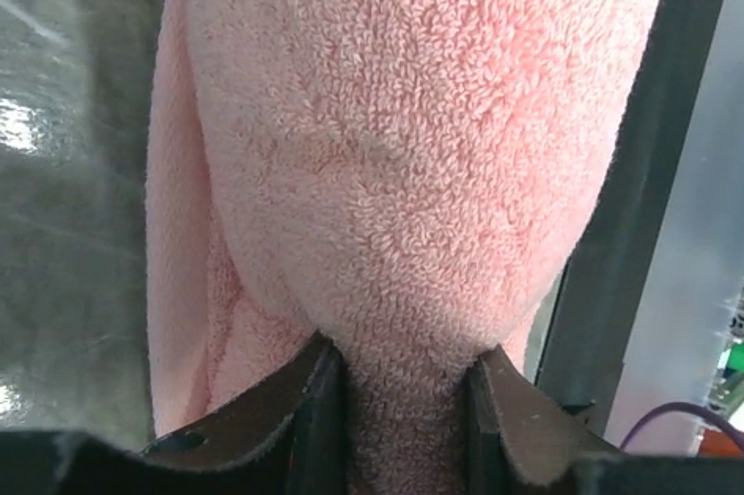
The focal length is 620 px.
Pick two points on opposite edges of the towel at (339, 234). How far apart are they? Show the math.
Physical size ~ 9.0 cm
Edges: (147, 212), (564, 261)
Size in the image = sqrt((564 - 147)**2 + (261 - 212)**2) = 420 px
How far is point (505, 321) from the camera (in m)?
0.118
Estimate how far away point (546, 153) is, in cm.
10.7
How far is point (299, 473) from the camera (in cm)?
7.6
